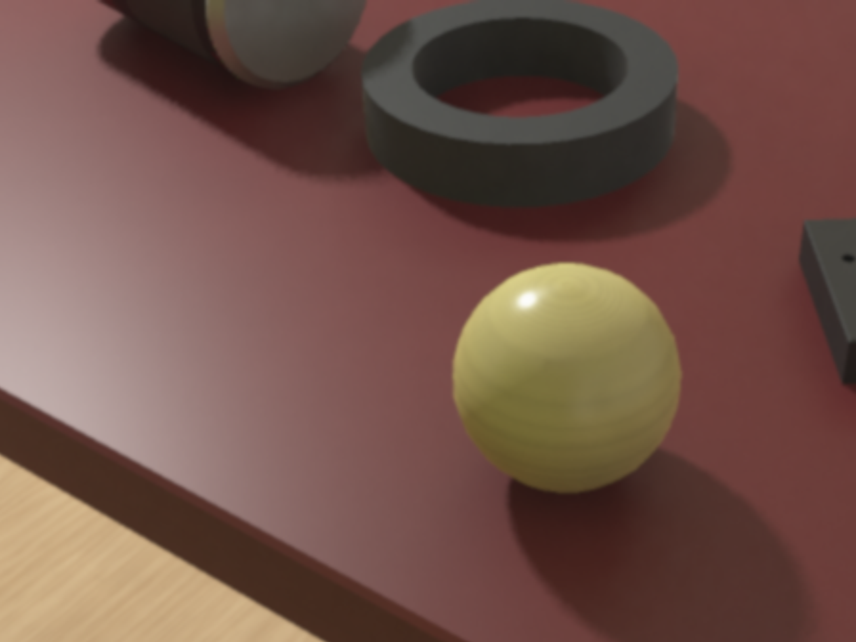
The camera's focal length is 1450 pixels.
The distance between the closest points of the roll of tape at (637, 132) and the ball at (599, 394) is 3.8 inches.
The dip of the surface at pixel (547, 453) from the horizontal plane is 89°.
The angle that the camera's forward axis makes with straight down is 53°.
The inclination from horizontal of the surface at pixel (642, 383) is 63°.
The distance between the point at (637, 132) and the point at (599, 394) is 6.6 inches.
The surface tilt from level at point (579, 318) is 23°.
